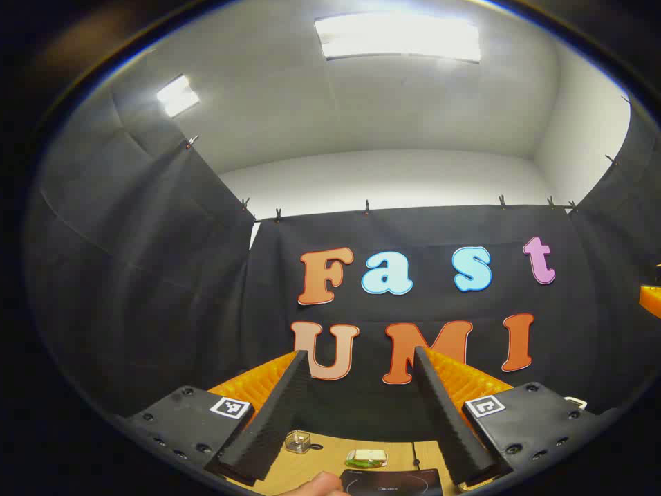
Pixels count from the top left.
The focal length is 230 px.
(1) Can you tell how far the spot at 489,169 is from the camera in inches?
Solution: 65.7
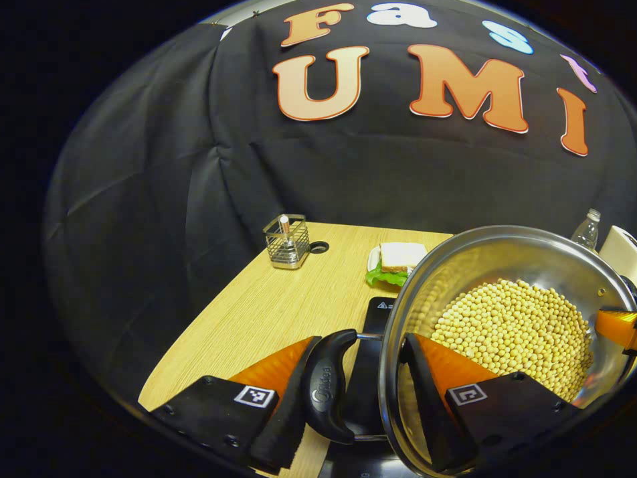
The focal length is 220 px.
(2) Can you tell how far the steel pot located at 498,256 is from the camera in inches?
Solution: 6.0
